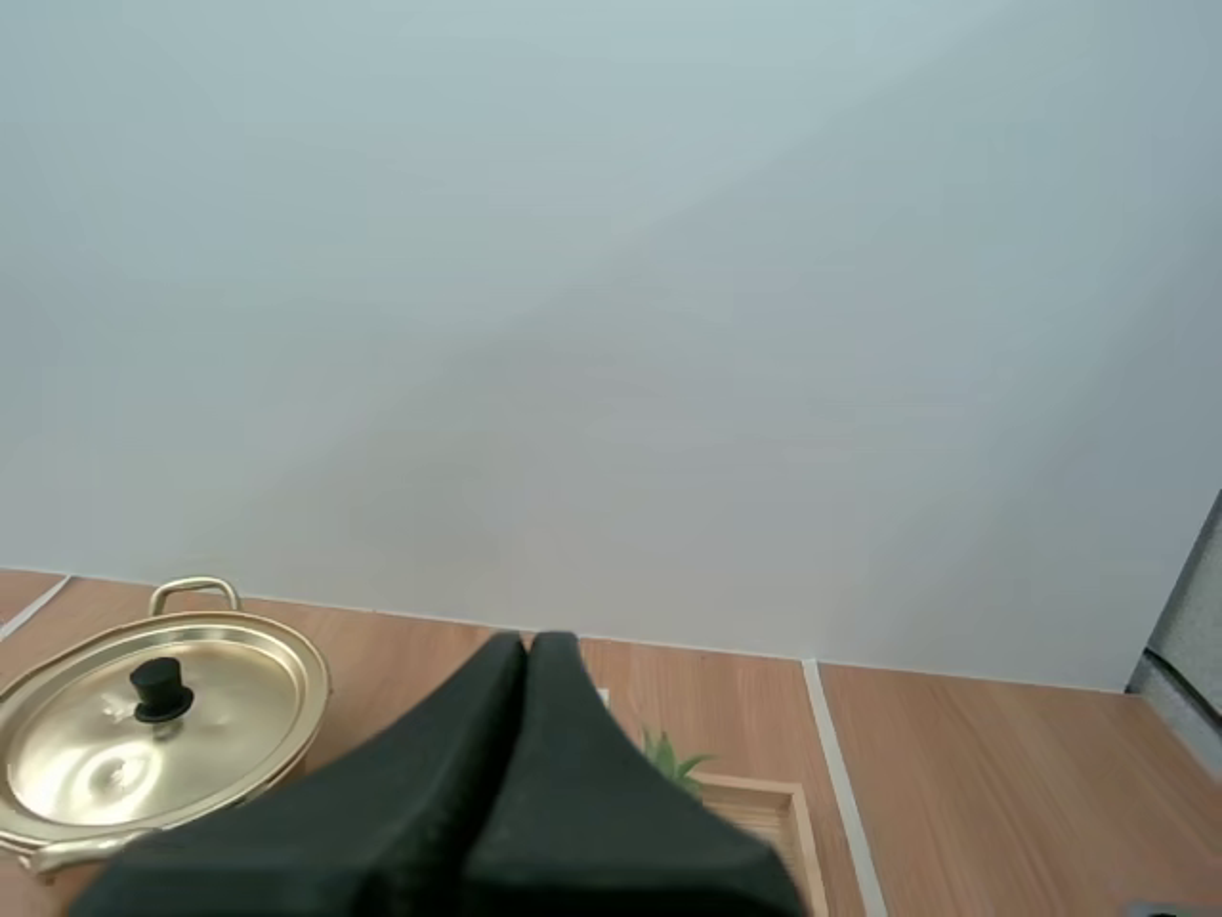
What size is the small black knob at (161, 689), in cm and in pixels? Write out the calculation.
Real size ~ 3.2 cm
Endpoints: (157, 658), (166, 718)
Apparent size = sqrt((166 - 157)**2 + (718 - 658)**2) = 61 px
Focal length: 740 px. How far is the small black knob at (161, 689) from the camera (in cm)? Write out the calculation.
Distance from the camera = focal length * real size / apparent size = 740 * 3.2 / 61 = 38.8 cm
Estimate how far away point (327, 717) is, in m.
0.50
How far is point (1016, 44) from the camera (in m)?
0.41
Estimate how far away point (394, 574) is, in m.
0.59
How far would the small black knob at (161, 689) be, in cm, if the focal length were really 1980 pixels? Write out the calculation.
Distance from the camera = focal length * real size / apparent size = 1980 * 3.2 / 61 = 103.9 cm
